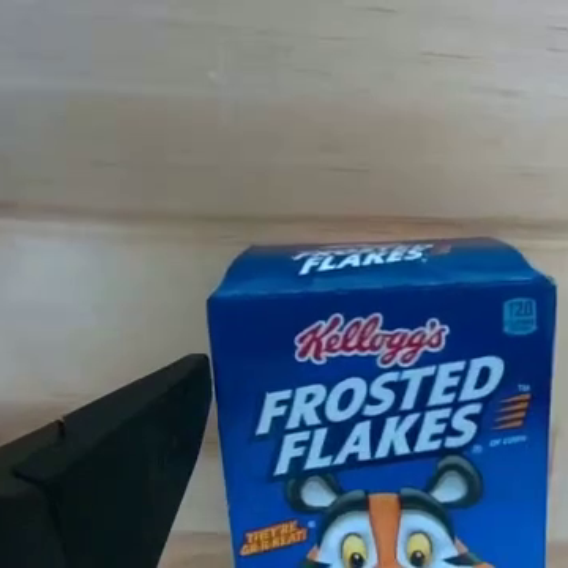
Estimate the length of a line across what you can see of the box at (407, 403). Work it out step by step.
True span ≈ 7.1 cm
Edges: (218, 403), (548, 403)
Apparent span = 548 − 218 = 330 px
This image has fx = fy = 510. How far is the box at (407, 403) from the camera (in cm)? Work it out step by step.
Distance from the camera = focal length × true span / apparent span = 510 × 7.1 / 330 = 11.0 cm
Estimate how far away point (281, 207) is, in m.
0.14
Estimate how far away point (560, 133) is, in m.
0.14
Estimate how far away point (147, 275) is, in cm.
14.6
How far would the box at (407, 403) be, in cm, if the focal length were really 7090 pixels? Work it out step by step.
Distance from the camera = focal length × true span / apparent span = 7090 × 7.1 / 330 = 152.5 cm
